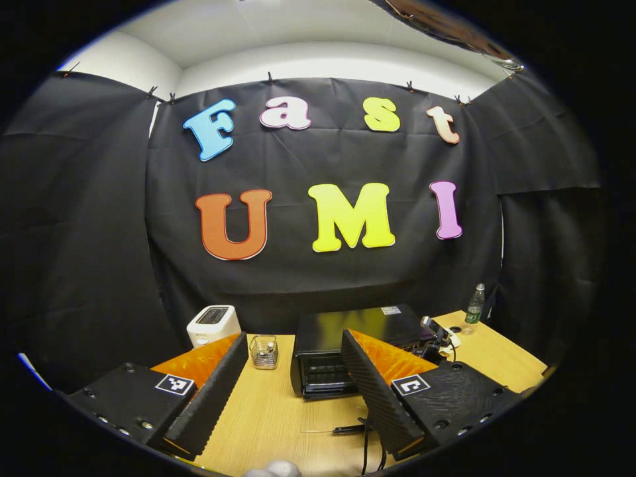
Question: Taking the electric oven @ 322,338 as the closer one, how much farther is the point at 179,165 in mm? Leave out the unit.
Answer: 313

Question: Taking the point at 280,387 as the closer one, how much farther is the white toaster @ 213,324 in mm? Leave out the unit.
Answer: 81

Question: If you measured straight from the electric oven @ 322,338 to the point at 334,301 with a ruler, what would you get in mm? Leave out the unit.
Answer: 379

Question: How far into the scene is the point at 443,122, counting from the camera in mm? Leave out the unit.
Answer: 824

Question: The point at 334,301 is how far from the camera in mm? Leave out the unit.
Answer: 794

Question: is the camera less than 2000 mm away from the point at 457,199
Answer: Yep

